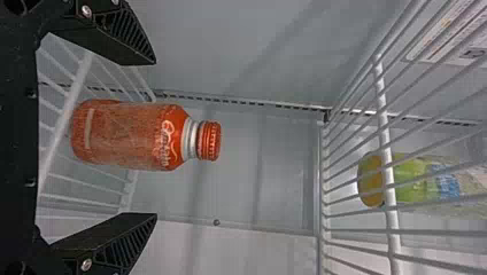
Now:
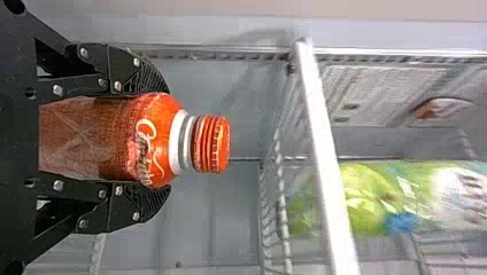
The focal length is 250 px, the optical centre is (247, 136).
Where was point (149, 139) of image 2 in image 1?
moved
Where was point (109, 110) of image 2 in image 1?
moved
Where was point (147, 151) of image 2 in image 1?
moved
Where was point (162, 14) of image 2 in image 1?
out of view
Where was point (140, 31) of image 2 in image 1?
out of view
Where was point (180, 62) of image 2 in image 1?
out of view
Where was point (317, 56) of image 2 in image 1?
out of view
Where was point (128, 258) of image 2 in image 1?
[159, 208]
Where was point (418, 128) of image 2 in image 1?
out of view
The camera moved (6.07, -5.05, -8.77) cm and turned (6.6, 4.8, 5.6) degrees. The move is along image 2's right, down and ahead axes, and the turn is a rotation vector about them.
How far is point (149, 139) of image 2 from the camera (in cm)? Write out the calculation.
Same point in image 1: it moved, so can't triangulate
Depth ≈ 14.0 cm
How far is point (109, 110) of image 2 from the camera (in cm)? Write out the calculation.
Same point in image 1: it moved, so can't triangulate
Depth ≈ 14.3 cm
